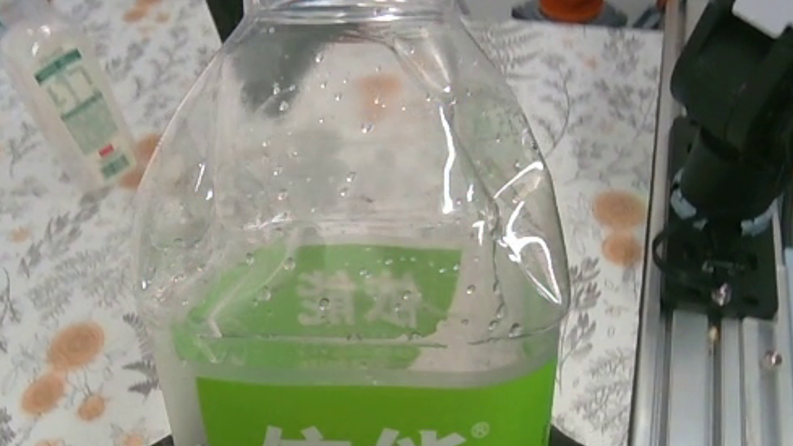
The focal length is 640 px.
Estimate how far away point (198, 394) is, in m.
0.076
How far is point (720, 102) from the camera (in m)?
0.365
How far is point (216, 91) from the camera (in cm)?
8.1
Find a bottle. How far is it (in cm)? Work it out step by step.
Location: (49, 62)
Edges: (3, 66), (73, 26)
Size in the image = √((73 − 3)² + (66 − 26)²) = 81 px
Actual size ≈ 5.7 cm
Depth = focal length × actual size ÷ size in the image = 640 × 5.7 ÷ 81 = 45.0 cm
